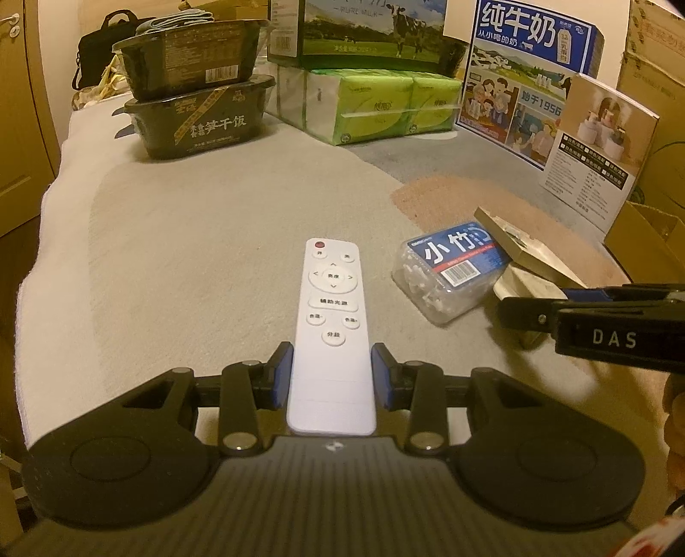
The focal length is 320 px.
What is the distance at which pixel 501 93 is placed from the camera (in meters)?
0.43

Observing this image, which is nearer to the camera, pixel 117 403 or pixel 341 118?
pixel 117 403

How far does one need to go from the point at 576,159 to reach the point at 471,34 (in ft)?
1.09

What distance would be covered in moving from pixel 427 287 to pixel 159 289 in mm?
179

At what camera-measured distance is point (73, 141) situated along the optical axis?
444 millimetres

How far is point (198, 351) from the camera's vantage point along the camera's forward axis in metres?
0.17

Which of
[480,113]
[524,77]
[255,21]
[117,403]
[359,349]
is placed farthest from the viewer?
[480,113]

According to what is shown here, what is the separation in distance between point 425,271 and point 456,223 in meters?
0.12

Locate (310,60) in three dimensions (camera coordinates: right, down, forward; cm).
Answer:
(-3.2, -27.6, 35.4)

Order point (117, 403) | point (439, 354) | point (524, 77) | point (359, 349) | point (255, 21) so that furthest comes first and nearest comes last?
point (524, 77), point (255, 21), point (439, 354), point (359, 349), point (117, 403)

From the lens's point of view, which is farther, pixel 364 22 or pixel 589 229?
pixel 364 22

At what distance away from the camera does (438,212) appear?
0.963ft

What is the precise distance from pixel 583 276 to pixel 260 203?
32.1 cm

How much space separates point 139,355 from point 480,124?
60.5 cm

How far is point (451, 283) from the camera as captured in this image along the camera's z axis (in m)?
0.18

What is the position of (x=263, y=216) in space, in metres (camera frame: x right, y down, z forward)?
(-0.061, -0.047, 0.267)

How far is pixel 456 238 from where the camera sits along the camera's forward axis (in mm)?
212

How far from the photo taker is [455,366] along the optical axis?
0.569 feet

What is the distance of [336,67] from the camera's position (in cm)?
37.7

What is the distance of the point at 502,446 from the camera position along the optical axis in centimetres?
5.2

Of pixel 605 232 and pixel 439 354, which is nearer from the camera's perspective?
pixel 439 354

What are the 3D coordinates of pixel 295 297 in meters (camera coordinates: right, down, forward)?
(-0.025, 0.017, 0.204)

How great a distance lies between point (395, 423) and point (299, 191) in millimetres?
229
